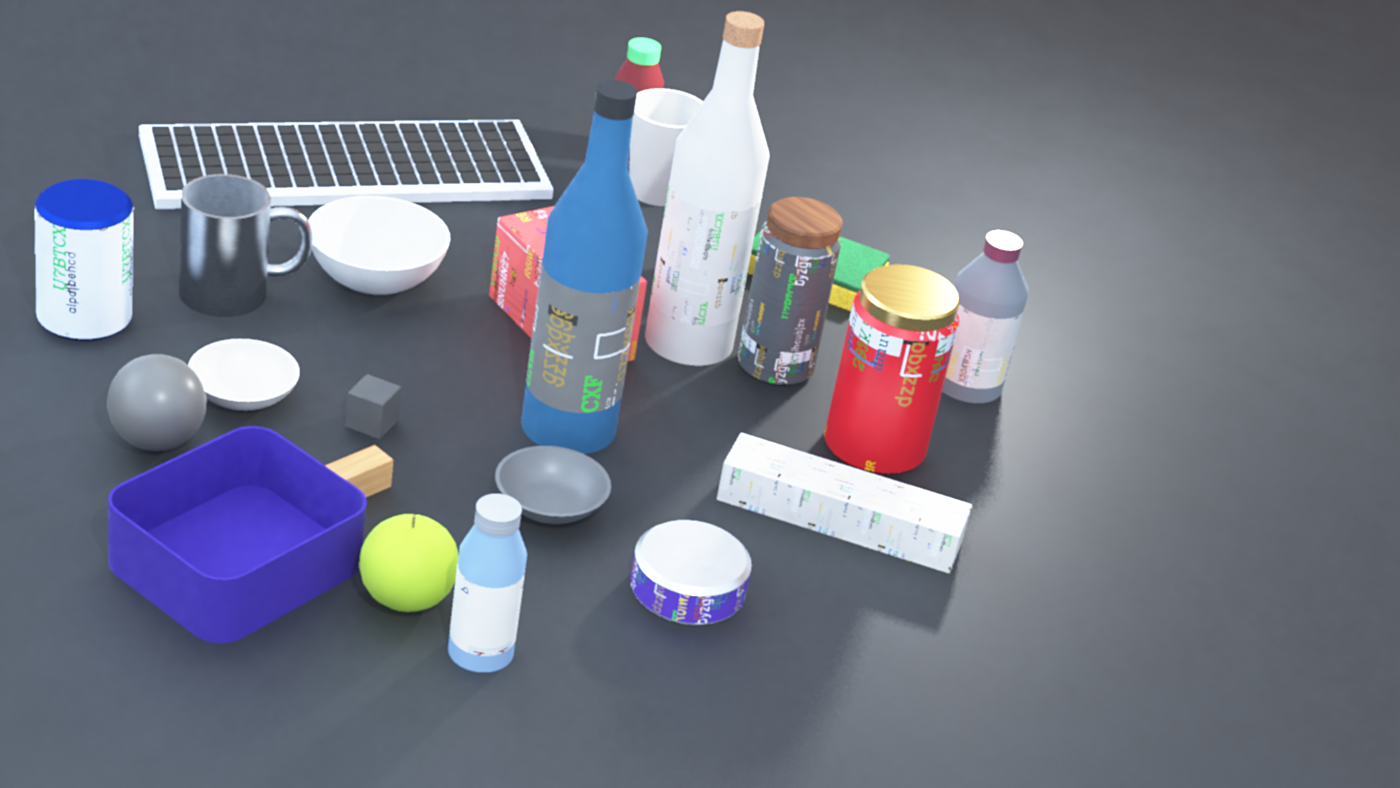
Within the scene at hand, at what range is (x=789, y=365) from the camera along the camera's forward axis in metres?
1.912

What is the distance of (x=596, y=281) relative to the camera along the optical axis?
5.633 feet

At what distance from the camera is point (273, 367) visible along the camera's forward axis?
5.987 feet

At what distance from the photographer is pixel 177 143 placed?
2077 mm

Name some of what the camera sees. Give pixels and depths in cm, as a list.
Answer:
- ball [156, 402]: 168.5 cm
- bowl [245, 373]: 182.3 cm

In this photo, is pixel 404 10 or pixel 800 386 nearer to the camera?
pixel 800 386

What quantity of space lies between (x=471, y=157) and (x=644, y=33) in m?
0.378

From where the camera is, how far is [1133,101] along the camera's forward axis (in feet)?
8.167

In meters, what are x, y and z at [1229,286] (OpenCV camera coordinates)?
(0.502, -0.102, 2.185)

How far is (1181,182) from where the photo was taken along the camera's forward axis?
2.348 metres

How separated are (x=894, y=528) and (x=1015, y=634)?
0.122m

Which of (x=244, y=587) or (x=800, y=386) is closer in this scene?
(x=244, y=587)

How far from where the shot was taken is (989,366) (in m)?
1.933

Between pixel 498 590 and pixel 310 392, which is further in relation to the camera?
pixel 310 392

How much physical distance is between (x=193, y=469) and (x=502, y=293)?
1.263ft

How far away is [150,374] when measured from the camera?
1.691 metres

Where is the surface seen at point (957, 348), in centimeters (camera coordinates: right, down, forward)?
(21.6, -3.8, 193.2)

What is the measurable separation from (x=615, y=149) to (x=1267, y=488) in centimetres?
63.5
